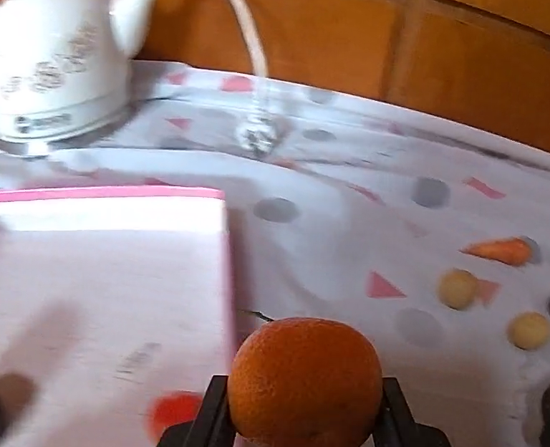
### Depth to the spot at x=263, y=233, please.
28.8 cm

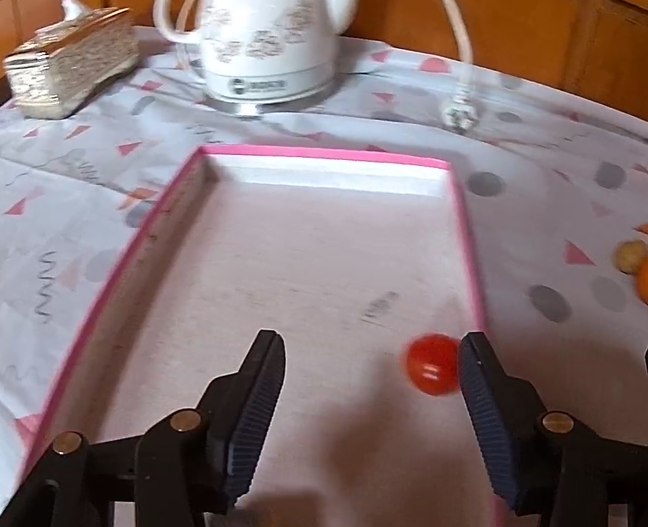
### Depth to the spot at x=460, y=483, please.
15.6 cm

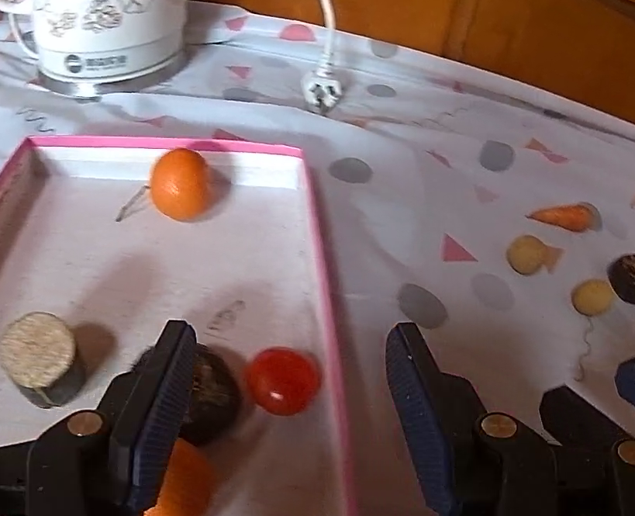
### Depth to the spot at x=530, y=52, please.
45.5 cm

